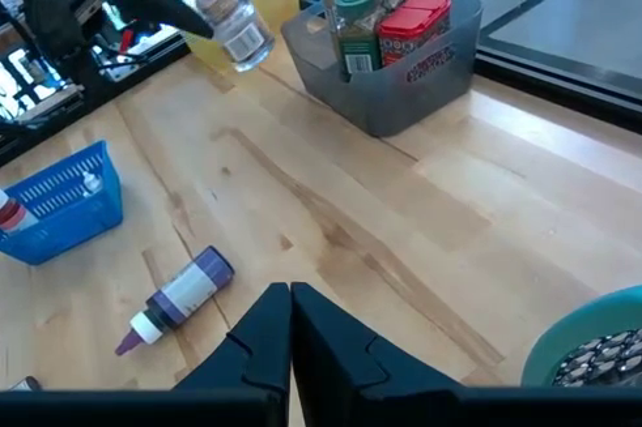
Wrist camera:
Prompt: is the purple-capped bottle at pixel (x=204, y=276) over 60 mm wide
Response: Nope

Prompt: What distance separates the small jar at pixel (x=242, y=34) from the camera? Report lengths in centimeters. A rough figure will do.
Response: 32 cm

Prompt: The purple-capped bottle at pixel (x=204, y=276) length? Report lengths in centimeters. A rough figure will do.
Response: 12 cm

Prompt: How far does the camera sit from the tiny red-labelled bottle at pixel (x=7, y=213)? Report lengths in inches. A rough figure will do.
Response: 18 in

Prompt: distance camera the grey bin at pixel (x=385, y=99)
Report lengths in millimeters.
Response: 397 mm

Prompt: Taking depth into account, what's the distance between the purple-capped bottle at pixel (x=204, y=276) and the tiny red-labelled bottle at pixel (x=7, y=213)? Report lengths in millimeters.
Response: 251 mm

